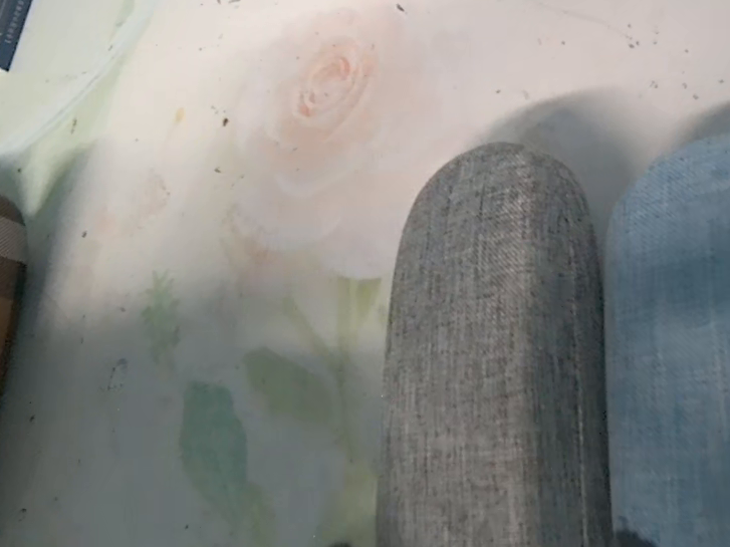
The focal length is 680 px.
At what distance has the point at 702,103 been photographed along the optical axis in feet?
0.569

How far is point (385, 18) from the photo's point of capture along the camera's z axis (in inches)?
9.98

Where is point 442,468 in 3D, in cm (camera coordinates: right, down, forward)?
(1.9, 4.0, 15.7)

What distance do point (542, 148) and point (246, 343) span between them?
0.132 m

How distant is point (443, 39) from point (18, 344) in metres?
0.254

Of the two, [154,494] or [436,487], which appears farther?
[154,494]

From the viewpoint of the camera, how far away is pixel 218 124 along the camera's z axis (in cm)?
30.4

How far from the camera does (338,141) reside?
0.845 feet

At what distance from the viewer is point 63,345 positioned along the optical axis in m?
0.342

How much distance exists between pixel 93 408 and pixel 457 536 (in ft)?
0.697

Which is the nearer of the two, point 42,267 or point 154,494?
point 154,494

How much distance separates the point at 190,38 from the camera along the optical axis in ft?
1.079

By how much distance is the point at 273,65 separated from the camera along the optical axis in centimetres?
28.9

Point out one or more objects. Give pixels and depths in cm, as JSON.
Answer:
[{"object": "grey case", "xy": [490, 392], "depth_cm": 15.5}]

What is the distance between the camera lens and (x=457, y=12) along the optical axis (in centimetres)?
23.2

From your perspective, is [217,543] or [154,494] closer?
[217,543]

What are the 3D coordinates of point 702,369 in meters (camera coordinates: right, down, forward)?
(0.069, 0.018, 0.132)

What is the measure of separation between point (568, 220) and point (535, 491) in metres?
0.058
